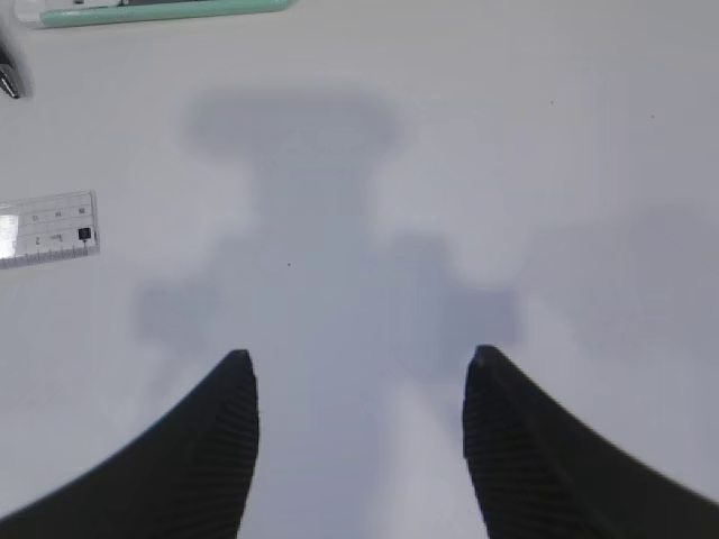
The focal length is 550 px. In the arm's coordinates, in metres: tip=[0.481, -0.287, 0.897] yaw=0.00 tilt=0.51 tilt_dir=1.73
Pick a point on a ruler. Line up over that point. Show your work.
Ruler: pixel (46, 229)
Spot straight below the gripper: (375, 328)
Gap right in the picture ≈ -0.148 m
Gap up in the picture ≈ 0.044 m
Picture right, in the arm's axes = (cos(yaw), sin(yaw)) = (cos(0.00), sin(0.00)) = (1.000, 0.000)
Picture up, in the arm's axes = (-sin(yaw), cos(yaw)) = (0.000, 1.000)
Move = gap right * picture right + gap up * picture up = -0.148 * (1.000, 0.000) + 0.044 * (0.000, 1.000) = (-0.148, 0.044) m
Target = tip + move = (0.481, -0.287) + (-0.148, 0.044) = (0.333, -0.243) m
Length of the move = sqrt((-0.148)^2 + 0.044^2) = 0.154 m
Lined up already (within 0.02 m)? 0.154 >= 0.02, so no
